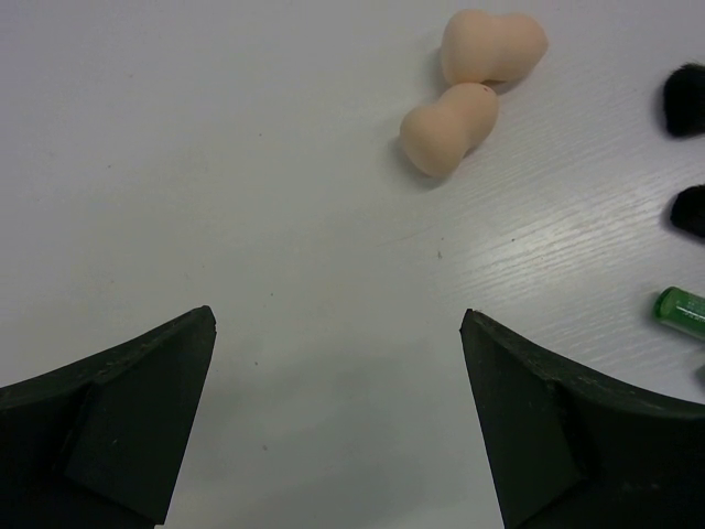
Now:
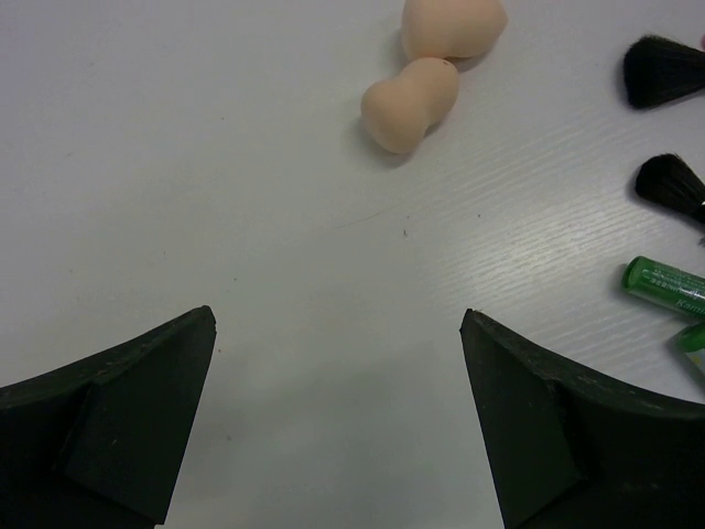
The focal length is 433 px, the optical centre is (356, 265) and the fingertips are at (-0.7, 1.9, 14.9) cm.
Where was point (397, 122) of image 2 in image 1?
[436, 149]
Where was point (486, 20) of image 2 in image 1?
[526, 46]
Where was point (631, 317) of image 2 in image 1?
[661, 345]
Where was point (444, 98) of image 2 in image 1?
[483, 125]
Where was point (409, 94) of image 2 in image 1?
[449, 121]
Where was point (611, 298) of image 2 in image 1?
[643, 325]
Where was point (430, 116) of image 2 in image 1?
[468, 142]
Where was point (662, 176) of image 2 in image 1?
[699, 208]
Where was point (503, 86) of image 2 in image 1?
[541, 110]
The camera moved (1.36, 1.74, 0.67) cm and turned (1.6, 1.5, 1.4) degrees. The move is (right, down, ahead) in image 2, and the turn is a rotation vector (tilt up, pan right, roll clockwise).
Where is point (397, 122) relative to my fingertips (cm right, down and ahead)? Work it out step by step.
In image 1: (436, 149)
Lens distortion: small
With the camera's turn undone = (436, 149) rotated by (-1.6, -1.5, -1.4) degrees = (421, 161)
Parallax in y = 161 − 122 = 39 px
Pixels from centre = 161 − 265 = -104 px
Depth = (focal length × move down − pixels from centre × move ahead) ÷ parallax = (433 × 1.74 − (-104) × 0.67) ÷ 39 = (753.42 − (-69.68)) ÷ 39 = 823.1 ÷ 39 = 21.1 cm
Right of the camera = (x − centre x) × depth ÷ focal length = (397 − 356) × 21.1 ÷ 433 = 2.0 cm
Down from the camera = (y − centre y) × depth ÷ focal length = (122 − 265) × 21.1 ÷ 433 = -7.0 cm
From the fingertips = (right, down, depth) − fingertips = (2.0, -7.0, 21.1) − (-0.7, 1.9, 14.9) = (2.7, -8.9, 6.2) cm
If I closed now, would that point be between the fingertips? no
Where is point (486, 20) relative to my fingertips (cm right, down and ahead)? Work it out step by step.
In image 1: (526, 46)
Lens distortion: small
With the camera's turn undone = (526, 46) rotated by (-1.6, -1.5, -1.4) degrees = (506, 59)
Parallax in y = 59 − 20 = 39 px
Pixels from centre = 59 − 265 = -206 px
Depth = (focal length × move down − pixels from centre × move ahead) ÷ parallax = (433 × 1.74 − (-206) × 0.67) ÷ 39 = (753.42 − (-138.02)) ÷ 39 = 891.44 ÷ 39 = 22.9 cm
Right of the camera = (x − centre x) × depth ÷ focal length = (486 − 356) × 22.9 ÷ 433 = 6.9 cm
Down from the camera = (y − centre y) × depth ÷ focal length = (20 − 265) × 22.9 ÷ 433 = -13.0 cm
From the fingertips = (right, down, depth) − fingertips = (6.9, -13.0, 22.9) − (-0.7, 1.9, 14.9) = (7.6, -14.9, 8.0) cm
If I closed now, would that point be between the fingertips? no
